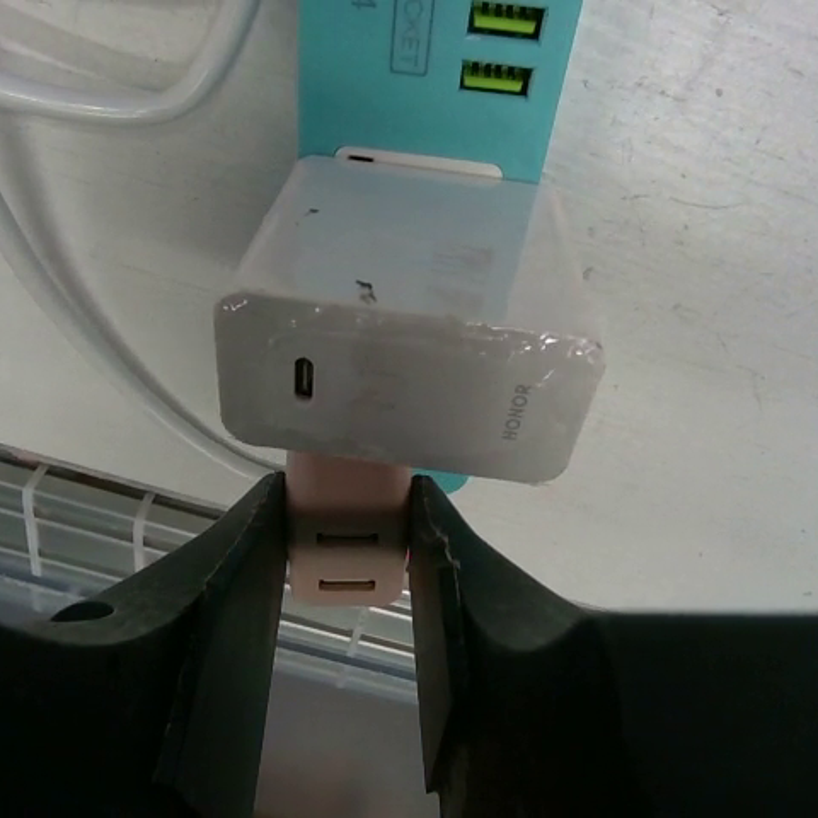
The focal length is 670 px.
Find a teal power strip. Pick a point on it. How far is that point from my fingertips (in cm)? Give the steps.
Where the fingertips would meet: pixel (350, 493), depth: about 14.9 cm
Teal power strip: pixel (430, 77), depth: about 12.1 cm
Ahead = object depth - fingertip depth = 12.1 - 14.9 = -2.8 cm
Right of the fingertips: about 1.6 cm
Down from the fingertips: about -7.9 cm
Distance = sqrt(ahead^2 + right^2 + down^2) = sqrt((-2.8)^2 + 1.6^2 + (-7.9)^2) = 8.5 cm
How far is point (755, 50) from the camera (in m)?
0.138
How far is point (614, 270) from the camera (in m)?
0.175
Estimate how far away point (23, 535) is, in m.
0.292
